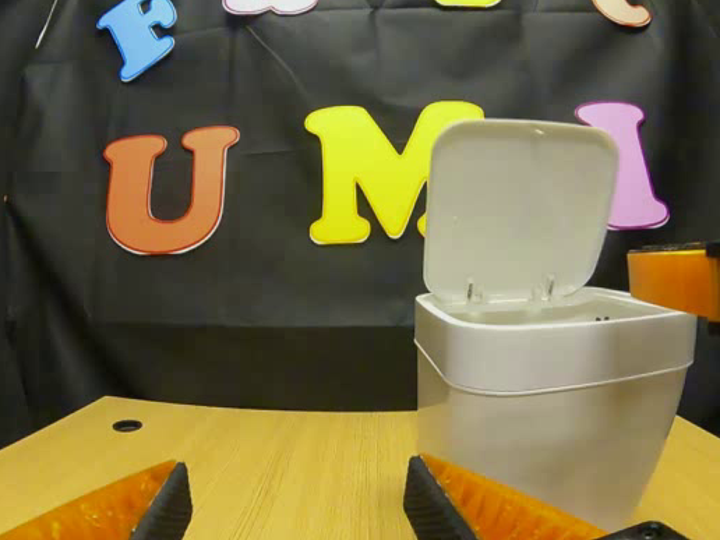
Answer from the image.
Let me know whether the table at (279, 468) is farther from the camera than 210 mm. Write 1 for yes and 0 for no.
1
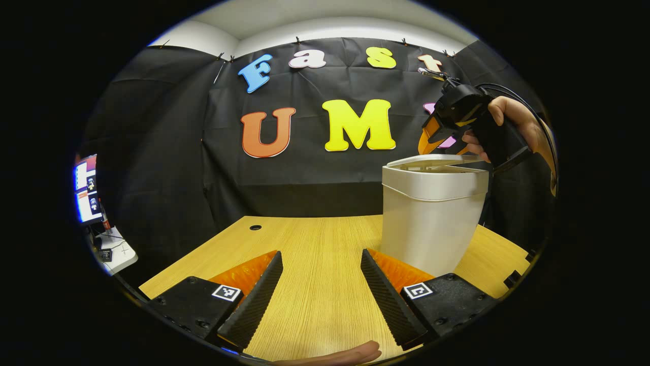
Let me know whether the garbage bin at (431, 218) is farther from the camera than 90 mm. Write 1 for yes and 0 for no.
1
